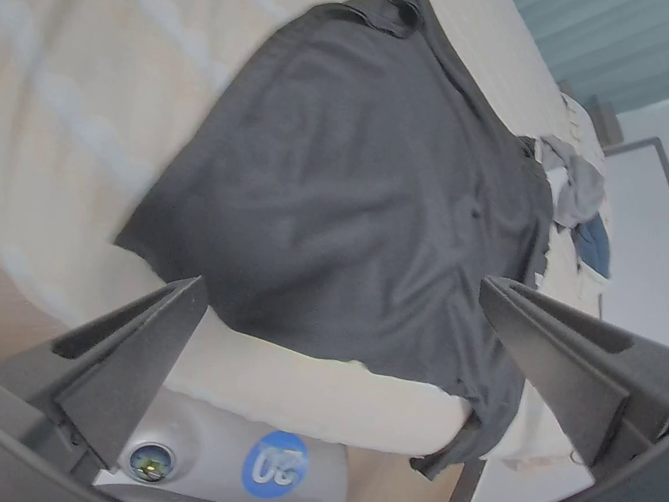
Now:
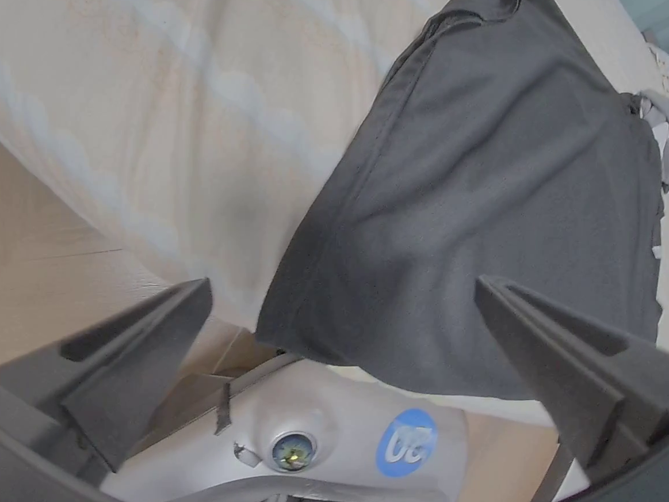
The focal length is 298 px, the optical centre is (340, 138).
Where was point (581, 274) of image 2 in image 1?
[439, 309]
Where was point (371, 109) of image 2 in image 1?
[192, 125]
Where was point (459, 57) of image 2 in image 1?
[311, 82]
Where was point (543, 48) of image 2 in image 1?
[426, 79]
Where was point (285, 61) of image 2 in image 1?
[113, 70]
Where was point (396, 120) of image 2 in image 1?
[214, 139]
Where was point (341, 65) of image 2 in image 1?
[171, 78]
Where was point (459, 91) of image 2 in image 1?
[302, 116]
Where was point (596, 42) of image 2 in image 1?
[496, 82]
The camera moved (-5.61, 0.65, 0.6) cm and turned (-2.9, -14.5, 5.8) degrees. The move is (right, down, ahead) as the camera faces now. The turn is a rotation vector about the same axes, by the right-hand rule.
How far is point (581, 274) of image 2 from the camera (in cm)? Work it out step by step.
Match in image 1: (439, 309)
Lens distortion: too large to triangulate
Depth by eye: about 20.5 cm
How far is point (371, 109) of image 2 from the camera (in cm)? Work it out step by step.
Match in image 1: (192, 125)
Lens distortion: too large to triangulate
Depth by eye: about 15.6 cm
